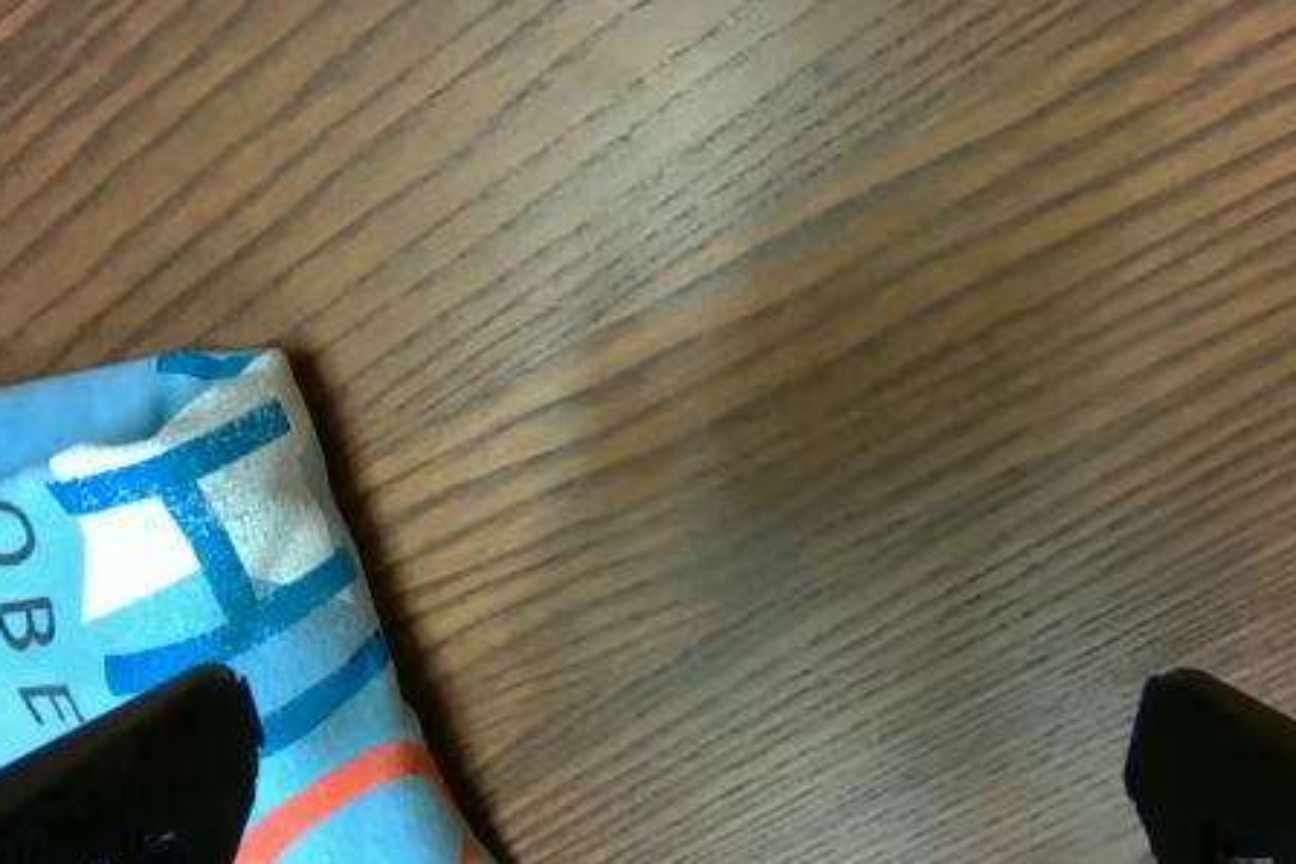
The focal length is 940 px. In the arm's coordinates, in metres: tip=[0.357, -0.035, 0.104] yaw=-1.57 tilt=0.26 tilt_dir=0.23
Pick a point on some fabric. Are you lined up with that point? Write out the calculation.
Fabric: pixel (53, 537)
Where the gripper would land: (727, 441)
Offset right in the image ≈ -0.130 m
Offset up in the image ≈ -0.013 m
Image right, in the arm's axes = (cos(yaw), sin(yaw)) = (cos(-1.57), sin(-1.57)) = (0.001, -1.000)
Image up, in the arm's axes = (-sin(yaw), cos(yaw)) = (1.000, 0.001)
Move = offset right × image right + offset up × image up = -0.130 × (0.001, -1.000) + (-0.013) × (1.000, 0.001) = (-0.013, 0.130) m
New position = tip + move = (0.357, -0.035) + (-0.013, 0.130) = (0.344, 0.095) m
Distance to move = √((-0.013)² + 0.130²) = 0.131 m
Lined up (within 0.02 m)? 0.131 ≥ 0.02, so no
